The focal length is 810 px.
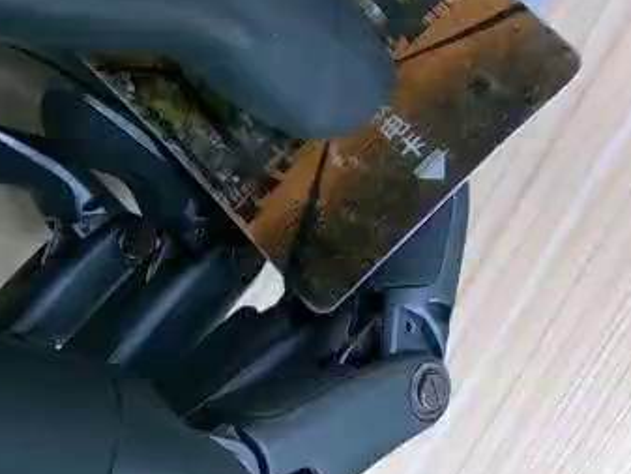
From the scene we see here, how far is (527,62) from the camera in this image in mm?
118

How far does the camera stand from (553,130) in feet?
0.68

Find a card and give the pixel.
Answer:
(472,90)

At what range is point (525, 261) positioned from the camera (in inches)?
8.77

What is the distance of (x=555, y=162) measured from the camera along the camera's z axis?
212mm

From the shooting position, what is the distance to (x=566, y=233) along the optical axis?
0.728 feet

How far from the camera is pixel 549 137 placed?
208 millimetres

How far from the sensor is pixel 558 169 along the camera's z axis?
21.3 cm
